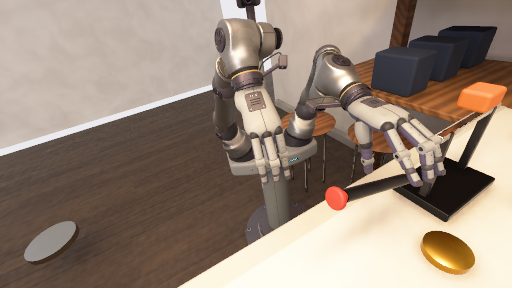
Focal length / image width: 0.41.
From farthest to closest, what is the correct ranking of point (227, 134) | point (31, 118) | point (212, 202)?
point (31, 118)
point (212, 202)
point (227, 134)

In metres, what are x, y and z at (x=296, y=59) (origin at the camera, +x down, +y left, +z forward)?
(-1.050, -0.503, 2.726)

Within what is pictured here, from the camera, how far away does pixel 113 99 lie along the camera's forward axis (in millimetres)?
4154

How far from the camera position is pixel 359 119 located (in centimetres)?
42.4

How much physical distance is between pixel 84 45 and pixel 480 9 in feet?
15.779

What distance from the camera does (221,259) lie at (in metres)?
1.555

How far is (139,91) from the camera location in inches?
169.36

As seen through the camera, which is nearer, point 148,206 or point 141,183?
point 148,206

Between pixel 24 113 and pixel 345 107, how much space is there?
5.152 meters

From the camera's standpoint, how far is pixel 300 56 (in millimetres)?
2638

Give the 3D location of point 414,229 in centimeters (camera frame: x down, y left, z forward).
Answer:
(19.0, -35.3, 48.8)

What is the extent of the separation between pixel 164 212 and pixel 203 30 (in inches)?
147.05

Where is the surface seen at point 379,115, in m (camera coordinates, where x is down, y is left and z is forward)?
(-0.049, -0.214, 0.381)

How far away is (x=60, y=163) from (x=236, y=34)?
12.280 ft

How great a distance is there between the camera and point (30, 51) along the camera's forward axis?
336.1cm

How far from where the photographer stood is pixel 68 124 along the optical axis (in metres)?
3.993

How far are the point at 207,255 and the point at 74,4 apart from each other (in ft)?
13.817

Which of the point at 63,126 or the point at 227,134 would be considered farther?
the point at 63,126

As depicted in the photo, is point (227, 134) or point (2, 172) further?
point (2, 172)

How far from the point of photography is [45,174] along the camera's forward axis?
2831 millimetres

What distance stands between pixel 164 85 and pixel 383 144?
14.018 feet

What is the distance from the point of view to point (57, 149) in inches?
132.87

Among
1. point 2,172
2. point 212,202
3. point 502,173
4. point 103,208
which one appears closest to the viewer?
point 502,173
